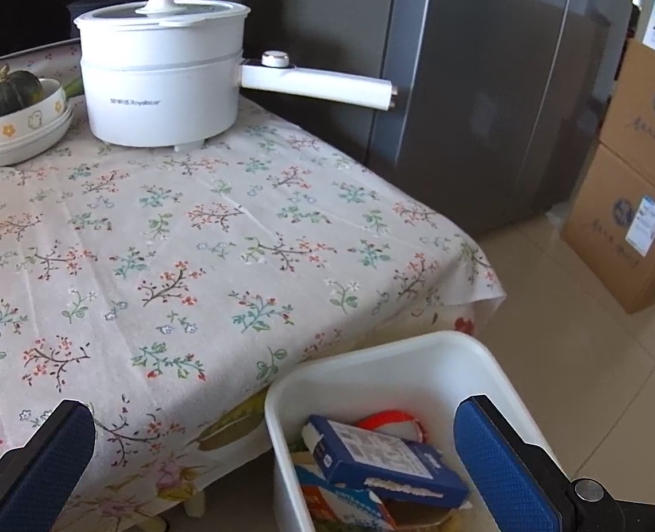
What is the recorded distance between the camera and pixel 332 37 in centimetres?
64.5

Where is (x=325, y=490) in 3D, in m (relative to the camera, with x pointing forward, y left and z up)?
(0.331, -0.003, -0.206)

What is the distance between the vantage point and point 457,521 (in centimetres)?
38.3

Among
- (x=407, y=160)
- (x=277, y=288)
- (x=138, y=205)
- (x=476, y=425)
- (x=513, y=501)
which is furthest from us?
(x=407, y=160)

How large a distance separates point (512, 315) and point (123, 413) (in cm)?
80.6

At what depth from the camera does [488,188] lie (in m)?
0.873

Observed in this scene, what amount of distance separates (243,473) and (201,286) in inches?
12.62

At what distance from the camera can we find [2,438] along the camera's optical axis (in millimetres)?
178

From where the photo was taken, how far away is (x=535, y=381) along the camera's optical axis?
691 millimetres

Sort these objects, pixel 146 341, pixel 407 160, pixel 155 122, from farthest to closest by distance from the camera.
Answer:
pixel 407 160 → pixel 155 122 → pixel 146 341

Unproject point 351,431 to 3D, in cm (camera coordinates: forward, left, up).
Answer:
(36.4, -2.6, -15.8)

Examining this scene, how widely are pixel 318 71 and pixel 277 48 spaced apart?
1.214 ft

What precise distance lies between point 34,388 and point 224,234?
21.8 centimetres

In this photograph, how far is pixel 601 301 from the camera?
0.939 meters

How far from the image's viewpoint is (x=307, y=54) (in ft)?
2.343

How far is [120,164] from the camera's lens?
1.449ft

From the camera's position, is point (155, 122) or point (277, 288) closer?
point (277, 288)

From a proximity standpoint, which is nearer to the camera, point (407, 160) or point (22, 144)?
point (22, 144)

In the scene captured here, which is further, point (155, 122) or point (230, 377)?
point (155, 122)

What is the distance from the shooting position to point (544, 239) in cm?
110.4

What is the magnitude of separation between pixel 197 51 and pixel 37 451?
0.461 meters

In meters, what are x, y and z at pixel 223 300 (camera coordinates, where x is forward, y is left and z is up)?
(0.305, 0.081, -0.027)

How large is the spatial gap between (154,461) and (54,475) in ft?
0.676
